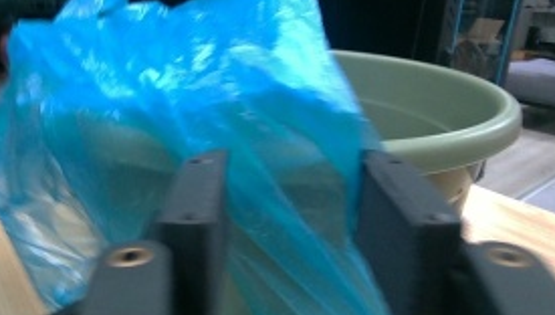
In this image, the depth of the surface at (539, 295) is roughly 2.5 in.
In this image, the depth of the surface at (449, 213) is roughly 3.0 in.
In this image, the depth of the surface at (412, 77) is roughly 11.0 in.
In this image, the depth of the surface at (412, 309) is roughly 3.1 in.
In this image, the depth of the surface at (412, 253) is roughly 3.0 in.
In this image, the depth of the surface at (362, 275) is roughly 5.0 in.
